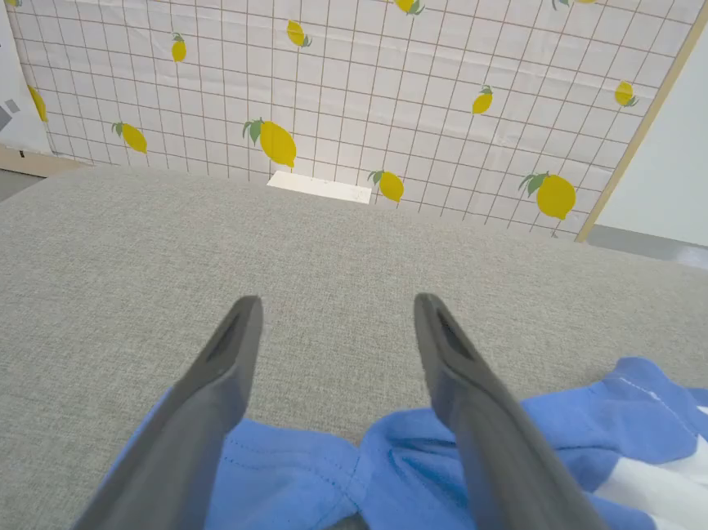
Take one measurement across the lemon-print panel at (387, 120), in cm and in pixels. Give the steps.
Real size ≈ 126.7 cm
Edges: (48, 120), (651, 120)
Apparent size = 651 - 48 = 603 px
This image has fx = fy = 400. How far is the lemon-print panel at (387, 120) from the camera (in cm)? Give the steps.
Distance from the camera = focal length · real size / apparent size = 400 · 126.7 / 603 = 84.0 cm
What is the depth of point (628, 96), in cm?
68.9
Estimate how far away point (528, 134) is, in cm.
76.0
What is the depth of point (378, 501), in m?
0.151
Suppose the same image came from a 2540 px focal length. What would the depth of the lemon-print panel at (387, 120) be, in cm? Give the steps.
Distance from the camera = focal length · real size / apparent size = 2540 · 126.7 / 603 = 533.7 cm
